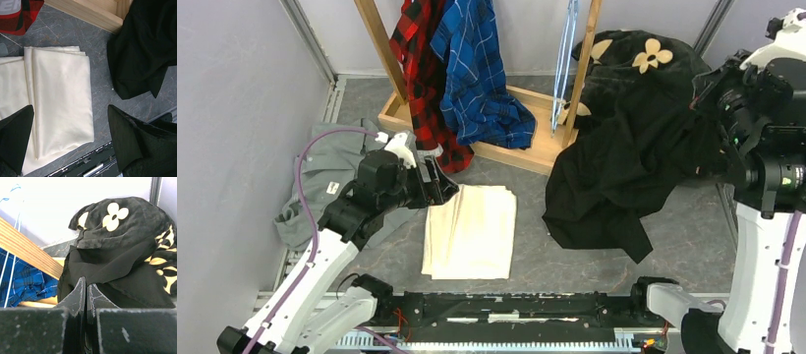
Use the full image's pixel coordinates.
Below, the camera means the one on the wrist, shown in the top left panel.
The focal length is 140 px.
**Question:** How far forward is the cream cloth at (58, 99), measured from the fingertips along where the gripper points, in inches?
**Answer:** Around 4.1 in forward.

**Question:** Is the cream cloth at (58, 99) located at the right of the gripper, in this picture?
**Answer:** nope

